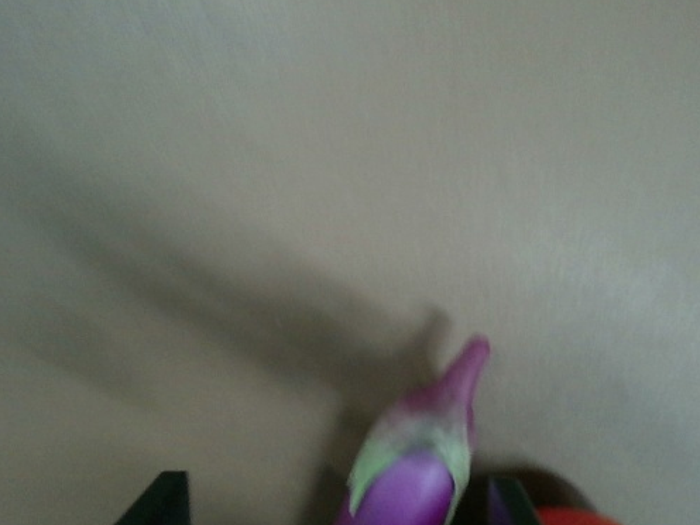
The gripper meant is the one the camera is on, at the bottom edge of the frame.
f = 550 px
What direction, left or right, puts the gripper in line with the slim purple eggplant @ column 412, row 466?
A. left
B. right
B
